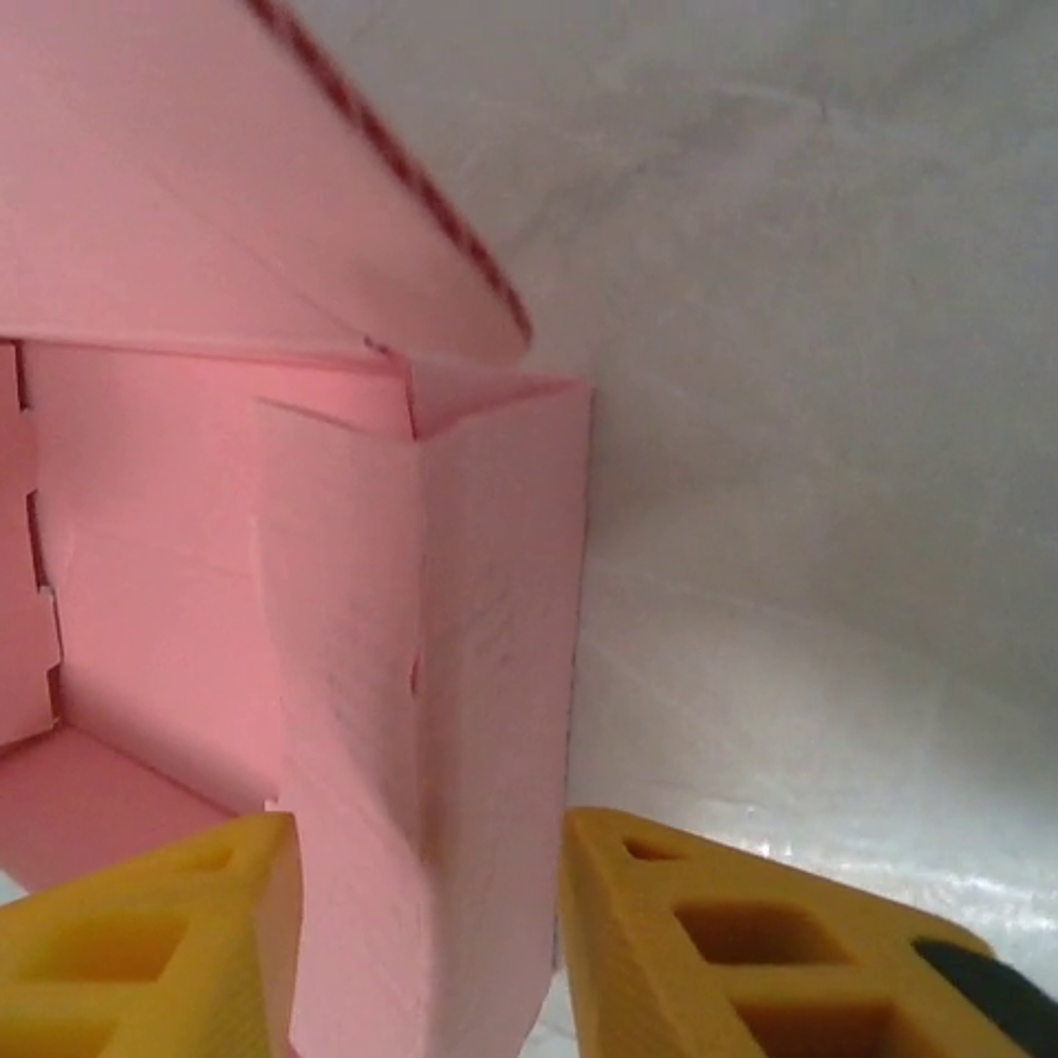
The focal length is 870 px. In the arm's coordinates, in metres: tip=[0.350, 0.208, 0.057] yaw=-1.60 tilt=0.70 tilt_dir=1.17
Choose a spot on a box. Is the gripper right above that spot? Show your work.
Box: at (159, 574)
Where the gripper would land: (476, 820)
Error right in the picture: about -0.104 m
Error up in the picture: about 0.006 m
Picture right, in the arm's axes = (cos(yaw), sin(yaw)) = (cos(-1.60), sin(-1.60)) = (-0.029, -1.000)
Picture up, in the arm's axes = (-sin(yaw), cos(yaw)) = (1.000, -0.029)
Move = error right * picture right + error up * picture up = -0.104 * (-0.029, -1.000) + 0.006 * (1.000, -0.029) = (0.009, 0.104) m
New position = tip + move = (0.350, 0.208) + (0.009, 0.104) = (0.359, 0.312) m
Length of the move = sqrt(0.009^2 + 0.104^2) = 0.104 m
Lined up (within 0.02 m)? 0.104 >= 0.02, so no
